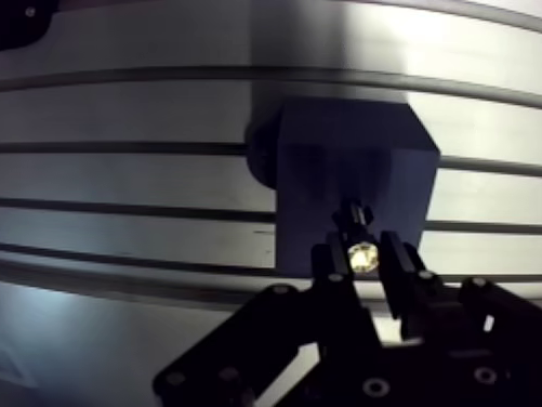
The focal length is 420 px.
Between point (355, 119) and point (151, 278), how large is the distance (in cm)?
21.5

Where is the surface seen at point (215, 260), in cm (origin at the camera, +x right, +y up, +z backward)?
(-4.2, -4.3, -31.0)

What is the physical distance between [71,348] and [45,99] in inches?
10.23

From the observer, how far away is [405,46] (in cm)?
21.5

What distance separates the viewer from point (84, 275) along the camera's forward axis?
1.095 ft

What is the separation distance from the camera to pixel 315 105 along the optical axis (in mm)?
222

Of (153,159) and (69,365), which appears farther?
(69,365)

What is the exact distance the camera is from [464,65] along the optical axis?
217mm

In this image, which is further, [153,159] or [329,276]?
[153,159]

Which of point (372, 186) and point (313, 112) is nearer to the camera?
point (372, 186)

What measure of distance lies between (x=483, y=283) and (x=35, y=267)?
0.361 meters

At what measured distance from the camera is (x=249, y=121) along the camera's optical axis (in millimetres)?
249

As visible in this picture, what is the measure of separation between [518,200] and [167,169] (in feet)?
0.814

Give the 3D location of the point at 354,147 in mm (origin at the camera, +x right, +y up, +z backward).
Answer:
(36, 25, -179)

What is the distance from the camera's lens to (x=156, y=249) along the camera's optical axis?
1.015ft

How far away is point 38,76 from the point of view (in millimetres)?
247

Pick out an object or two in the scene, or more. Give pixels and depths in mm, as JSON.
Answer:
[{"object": "dark blue block", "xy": [341, 152], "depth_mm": 180}]

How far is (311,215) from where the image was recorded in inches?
7.80
